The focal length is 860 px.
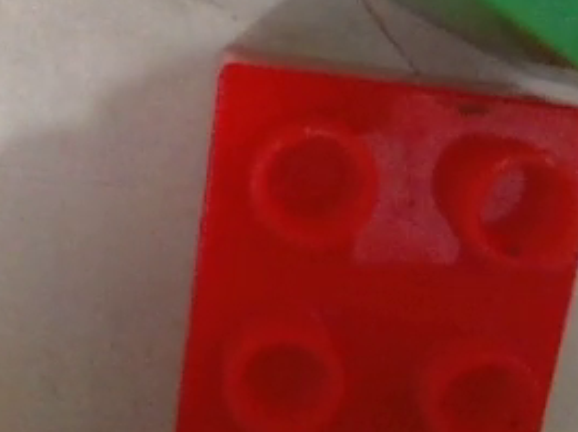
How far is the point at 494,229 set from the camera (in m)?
0.072

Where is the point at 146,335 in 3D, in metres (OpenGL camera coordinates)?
(-0.015, -0.012, -0.089)

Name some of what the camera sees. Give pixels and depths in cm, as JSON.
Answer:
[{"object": "long red brick", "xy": [377, 415], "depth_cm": 7.5}]

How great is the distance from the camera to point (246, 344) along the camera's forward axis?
71mm

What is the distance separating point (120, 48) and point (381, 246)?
1.25 inches

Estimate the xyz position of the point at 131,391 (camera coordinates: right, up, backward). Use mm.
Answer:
(-17, -19, -90)

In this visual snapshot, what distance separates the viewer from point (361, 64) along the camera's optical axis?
84 mm

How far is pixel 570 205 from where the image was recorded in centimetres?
7.1

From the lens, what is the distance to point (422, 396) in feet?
0.243

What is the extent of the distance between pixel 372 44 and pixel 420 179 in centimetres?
1.9

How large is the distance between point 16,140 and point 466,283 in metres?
0.045

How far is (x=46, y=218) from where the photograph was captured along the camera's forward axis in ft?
0.277

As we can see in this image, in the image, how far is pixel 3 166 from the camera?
0.083m

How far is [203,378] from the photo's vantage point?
7.3cm

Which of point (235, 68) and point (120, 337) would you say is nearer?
point (235, 68)

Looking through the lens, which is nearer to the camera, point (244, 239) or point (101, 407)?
point (244, 239)
